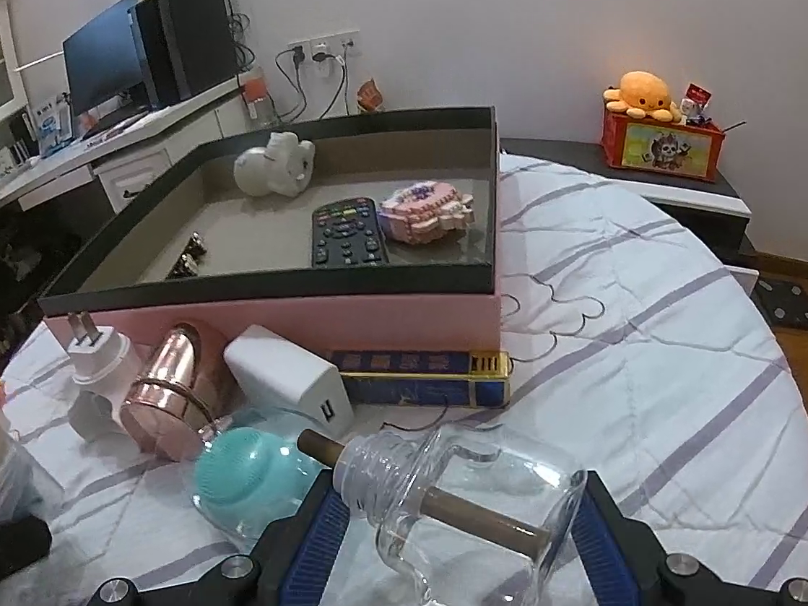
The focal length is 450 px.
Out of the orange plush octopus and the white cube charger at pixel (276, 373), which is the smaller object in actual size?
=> white cube charger
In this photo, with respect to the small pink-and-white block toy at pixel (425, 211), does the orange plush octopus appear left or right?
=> right
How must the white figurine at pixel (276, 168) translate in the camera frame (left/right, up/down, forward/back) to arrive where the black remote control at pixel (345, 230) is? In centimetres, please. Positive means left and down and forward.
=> [-7.4, +7.4, -4.9]
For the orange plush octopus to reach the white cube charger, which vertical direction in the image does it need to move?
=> down
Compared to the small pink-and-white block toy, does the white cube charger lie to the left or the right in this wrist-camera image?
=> left
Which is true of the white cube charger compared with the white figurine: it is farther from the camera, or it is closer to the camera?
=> closer
